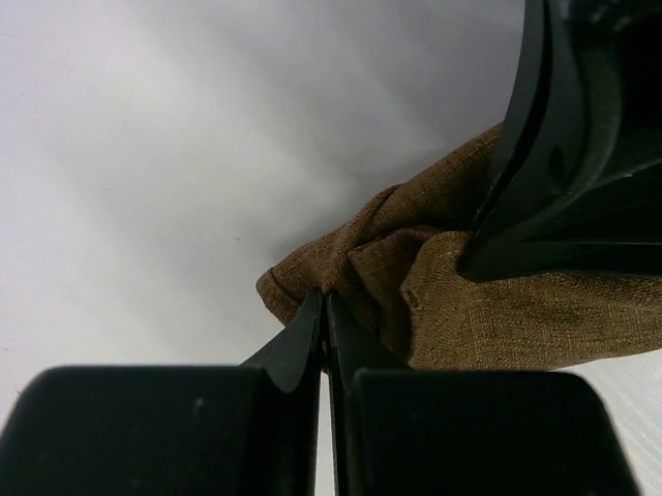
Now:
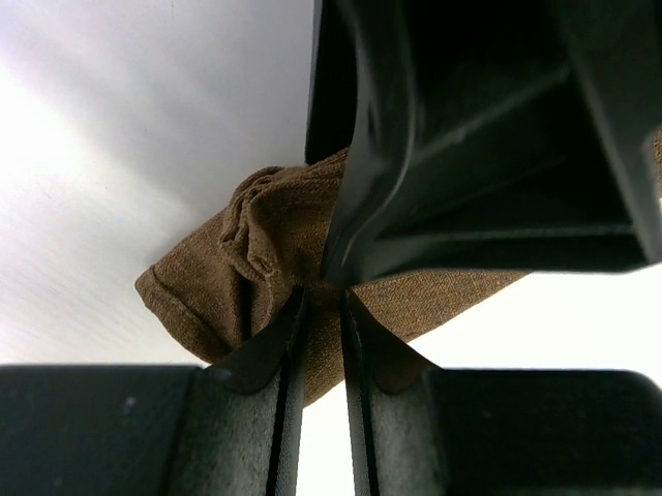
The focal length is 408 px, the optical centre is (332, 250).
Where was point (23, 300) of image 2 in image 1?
[136, 247]
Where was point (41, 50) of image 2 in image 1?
[163, 49]
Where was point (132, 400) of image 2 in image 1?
on the gripper
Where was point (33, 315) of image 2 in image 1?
[141, 260]
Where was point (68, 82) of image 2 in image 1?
[179, 73]
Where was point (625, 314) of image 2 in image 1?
out of view
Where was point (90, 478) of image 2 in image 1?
on the gripper
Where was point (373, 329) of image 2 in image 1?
on the gripper
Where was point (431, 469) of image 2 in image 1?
on the gripper
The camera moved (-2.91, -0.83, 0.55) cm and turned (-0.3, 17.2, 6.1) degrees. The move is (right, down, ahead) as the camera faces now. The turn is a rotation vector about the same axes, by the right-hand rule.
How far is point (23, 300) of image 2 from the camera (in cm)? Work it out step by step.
Match in image 1: (136, 247)
Lens distortion: small
With the camera's turn undone = (136, 247) rotated by (0.3, -17.2, -6.1) degrees = (-45, 277)
Disparity in x = -45 − 23 = -68 px
Pixels from centre = -45 − 332 = -377 px
Depth = (focal length × move right − pixels from centre × move ahead) ÷ disparity = (408 × (-2.91) − (-377) × 0.55) ÷ (-68) = (-1187.28 − (-207.35)) ÷ (-68) = -979.93 ÷ (-68) = 14.4 cm
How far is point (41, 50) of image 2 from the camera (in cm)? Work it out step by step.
Match in image 1: (163, 49)
Lens distortion: small
With the camera's turn undone = (163, 49) rotated by (0.3, -17.2, -6.1) degrees = (-35, 34)
Disparity in x = -35 − 41 = -76 px
Pixels from centre = -35 − 332 = -367 px
Depth = (focal length × move right − pixels from centre × move ahead) ÷ disparity = (408 × (-2.91) − (-367) × 0.55) ÷ (-76) = (-1187.28 − (-201.85)) ÷ (-76) = -985.43 ÷ (-76) = 13.0 cm
